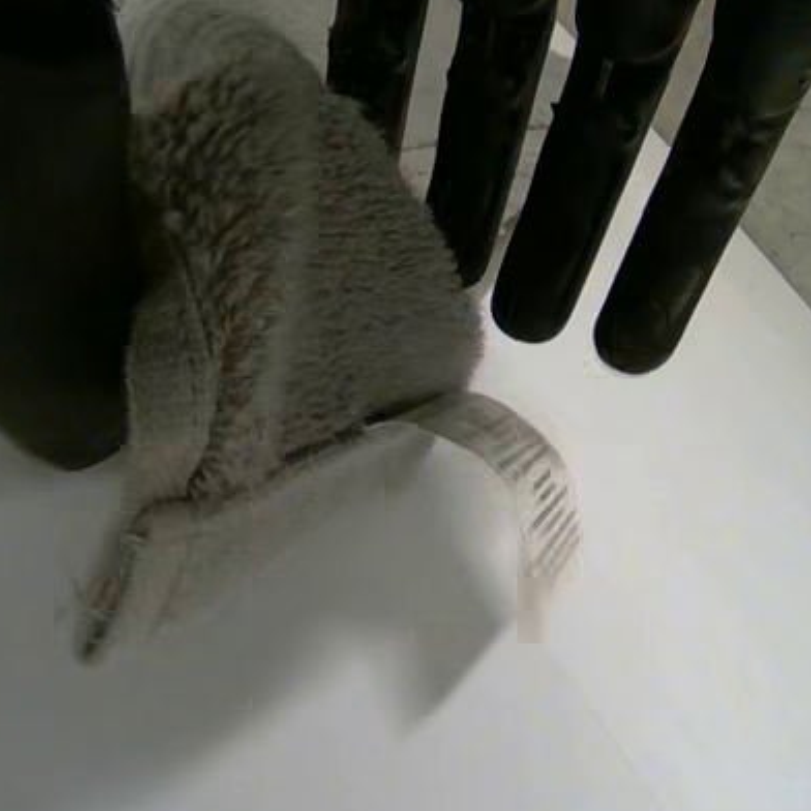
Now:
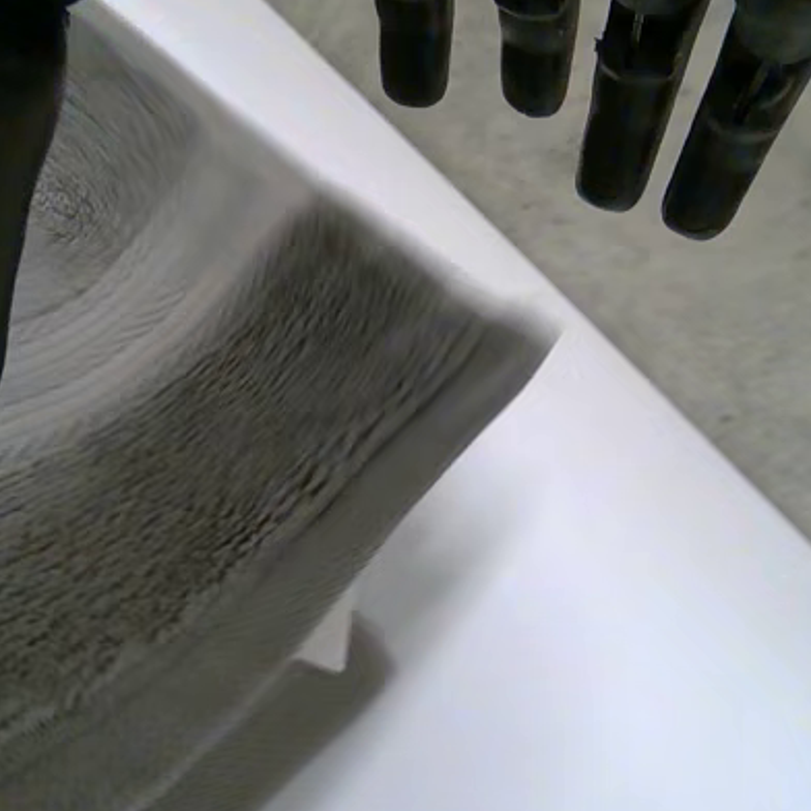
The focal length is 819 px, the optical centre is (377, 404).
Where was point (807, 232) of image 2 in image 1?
out of view
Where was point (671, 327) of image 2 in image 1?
out of view
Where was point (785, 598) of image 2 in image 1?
out of view
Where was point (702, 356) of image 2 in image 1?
out of view
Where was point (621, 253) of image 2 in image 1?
out of view
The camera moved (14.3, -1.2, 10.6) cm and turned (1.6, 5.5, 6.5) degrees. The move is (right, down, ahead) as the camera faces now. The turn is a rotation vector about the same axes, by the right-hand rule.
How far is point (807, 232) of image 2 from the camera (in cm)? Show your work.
Match in image 1: out of view, so can't triangulate
Estimated depth ≈ 47.3 cm
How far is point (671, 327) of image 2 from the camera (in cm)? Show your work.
Match in image 1: out of view, so can't triangulate
Estimated depth ≈ 52.3 cm
